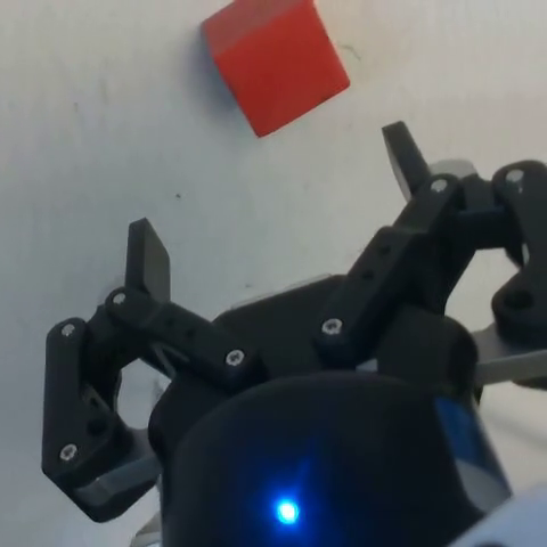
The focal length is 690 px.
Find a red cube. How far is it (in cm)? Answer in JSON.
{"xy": [275, 56], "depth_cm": 31.4}
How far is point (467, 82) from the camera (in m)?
0.38
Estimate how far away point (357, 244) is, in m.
0.44
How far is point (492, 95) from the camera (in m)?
0.39
